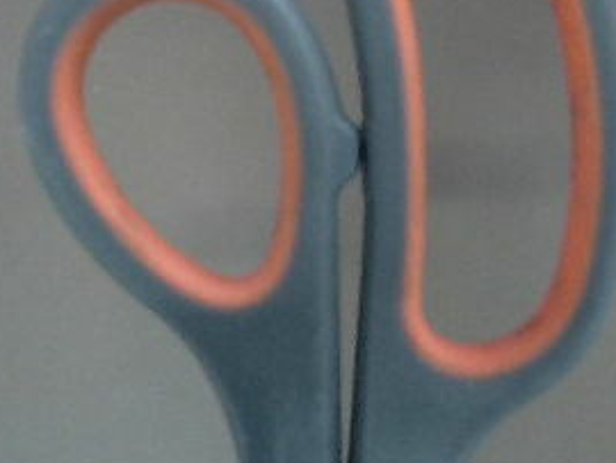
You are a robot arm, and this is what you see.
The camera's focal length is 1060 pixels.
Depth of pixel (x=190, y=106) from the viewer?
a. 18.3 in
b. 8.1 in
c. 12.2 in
b
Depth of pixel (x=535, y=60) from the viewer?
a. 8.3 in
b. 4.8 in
a
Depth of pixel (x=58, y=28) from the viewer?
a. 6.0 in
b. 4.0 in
a
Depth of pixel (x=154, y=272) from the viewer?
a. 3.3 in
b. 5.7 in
b
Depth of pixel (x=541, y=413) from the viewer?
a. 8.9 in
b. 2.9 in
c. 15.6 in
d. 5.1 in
a
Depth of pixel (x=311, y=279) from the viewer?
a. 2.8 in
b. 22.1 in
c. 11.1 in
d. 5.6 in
d
